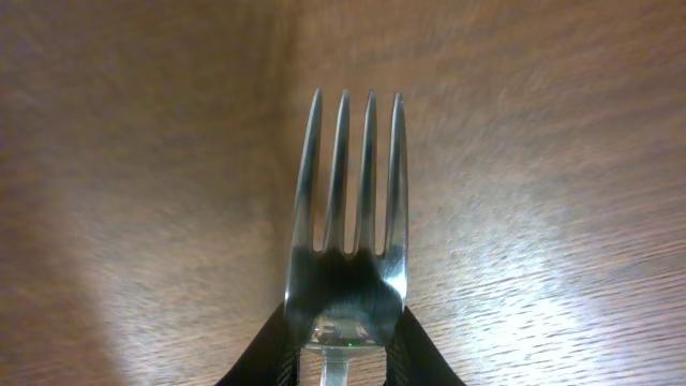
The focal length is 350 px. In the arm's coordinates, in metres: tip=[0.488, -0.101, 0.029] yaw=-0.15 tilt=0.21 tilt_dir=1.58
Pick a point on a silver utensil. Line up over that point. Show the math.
Silver utensil: at (346, 287)
Where the gripper would land: (339, 319)
Error right in the picture ≈ 0.003 m
Error up in the picture ≈ 0.016 m
Picture right, in the arm's axes = (cos(yaw), sin(yaw)) = (cos(-0.15), sin(-0.15)) = (0.989, -0.149)
Picture up, in the arm's axes = (-sin(yaw), cos(yaw)) = (0.149, 0.989)
Move = error right × picture right + error up × picture up = 0.003 × (0.989, -0.149) + 0.016 × (0.149, 0.989) = (0.005, 0.015) m
Goal = tip + move = (0.488, -0.101) + (0.005, 0.015) = (0.493, -0.086) m
Length of the move = √(0.005² + 0.015²) = 0.016 m
Lined up already (within 0.02 m)? 0.016 < 0.02, so yes
